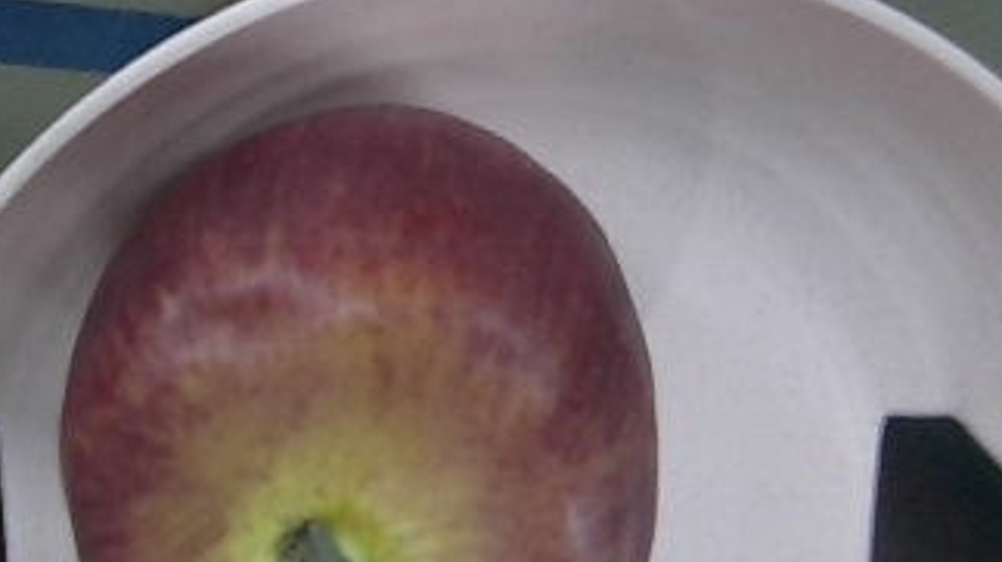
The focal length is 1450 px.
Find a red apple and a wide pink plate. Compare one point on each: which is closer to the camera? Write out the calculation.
Red apple: at (361, 402), depth ≈ 15.1 cm
Wide pink plate: at (851, 231), depth ≈ 21.4 cm
Compare the depths: 15.1 < 21.4
Closer: red apple
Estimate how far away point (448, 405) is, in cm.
15.1
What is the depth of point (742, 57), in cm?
19.9
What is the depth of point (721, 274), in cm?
21.9
